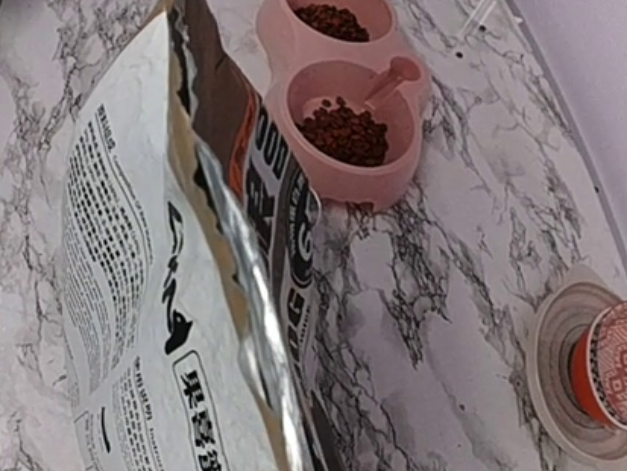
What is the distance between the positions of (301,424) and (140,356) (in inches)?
3.11

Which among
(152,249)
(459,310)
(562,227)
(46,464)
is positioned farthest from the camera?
(562,227)

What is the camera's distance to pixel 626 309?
0.429 metres

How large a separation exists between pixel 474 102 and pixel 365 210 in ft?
0.759

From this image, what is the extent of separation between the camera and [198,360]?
11.5 cm

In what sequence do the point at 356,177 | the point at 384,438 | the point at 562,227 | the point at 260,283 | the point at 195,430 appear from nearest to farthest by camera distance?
the point at 260,283, the point at 195,430, the point at 384,438, the point at 356,177, the point at 562,227

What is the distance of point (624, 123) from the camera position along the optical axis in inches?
23.26

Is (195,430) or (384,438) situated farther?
(384,438)

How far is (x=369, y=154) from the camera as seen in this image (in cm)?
48.4

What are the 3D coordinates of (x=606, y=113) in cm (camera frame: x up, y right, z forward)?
(16.5, 39.5, 61.8)

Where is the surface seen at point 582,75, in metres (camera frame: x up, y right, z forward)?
(0.226, 0.381, 0.651)

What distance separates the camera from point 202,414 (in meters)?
0.112

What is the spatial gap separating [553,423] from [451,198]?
9.48 inches

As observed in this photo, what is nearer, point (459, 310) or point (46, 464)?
point (46, 464)

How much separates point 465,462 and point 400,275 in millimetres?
174

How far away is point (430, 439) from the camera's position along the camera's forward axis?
0.402 m

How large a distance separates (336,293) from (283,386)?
14.08 inches

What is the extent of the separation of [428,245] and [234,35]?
298mm

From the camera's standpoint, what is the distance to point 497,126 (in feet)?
1.938

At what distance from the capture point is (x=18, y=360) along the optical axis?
0.334 meters

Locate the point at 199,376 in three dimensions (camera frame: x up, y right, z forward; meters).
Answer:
(-0.032, -0.026, 0.114)

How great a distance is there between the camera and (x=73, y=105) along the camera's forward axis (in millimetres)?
439

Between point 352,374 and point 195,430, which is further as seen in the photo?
point 352,374
